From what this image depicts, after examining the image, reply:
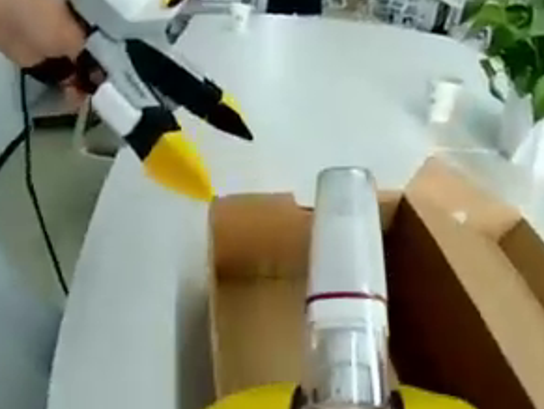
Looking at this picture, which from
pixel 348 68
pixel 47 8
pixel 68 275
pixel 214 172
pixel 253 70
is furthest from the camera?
pixel 68 275

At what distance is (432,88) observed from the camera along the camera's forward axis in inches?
25.61

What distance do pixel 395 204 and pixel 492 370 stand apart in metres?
0.155

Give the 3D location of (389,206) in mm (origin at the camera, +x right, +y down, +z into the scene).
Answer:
(94, 2, 305)

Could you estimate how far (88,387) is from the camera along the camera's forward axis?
0.806 ft

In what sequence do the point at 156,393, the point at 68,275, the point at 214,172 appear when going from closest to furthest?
the point at 156,393
the point at 214,172
the point at 68,275

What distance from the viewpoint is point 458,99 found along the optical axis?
80.1 centimetres

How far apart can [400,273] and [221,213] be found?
14.6 centimetres

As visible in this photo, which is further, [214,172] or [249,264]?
[214,172]

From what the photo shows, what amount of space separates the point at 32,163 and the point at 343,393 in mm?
2314

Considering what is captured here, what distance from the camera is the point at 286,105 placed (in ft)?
2.173

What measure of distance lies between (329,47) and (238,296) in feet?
2.986

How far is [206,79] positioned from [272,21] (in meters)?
1.160

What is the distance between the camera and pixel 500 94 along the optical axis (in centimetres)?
65.1

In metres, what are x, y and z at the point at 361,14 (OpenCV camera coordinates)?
(1.073, -2.476, 4.580)

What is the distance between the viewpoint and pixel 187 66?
298 mm

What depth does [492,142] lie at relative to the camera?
2.050 feet

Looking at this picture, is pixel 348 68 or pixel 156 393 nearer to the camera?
pixel 156 393

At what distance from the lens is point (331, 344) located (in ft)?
0.369

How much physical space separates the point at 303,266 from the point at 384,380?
230 millimetres

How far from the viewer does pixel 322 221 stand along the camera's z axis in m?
0.155

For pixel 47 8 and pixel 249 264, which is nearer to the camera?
pixel 47 8

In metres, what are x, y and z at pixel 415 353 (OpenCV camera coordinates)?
(0.103, 0.113, 0.264)
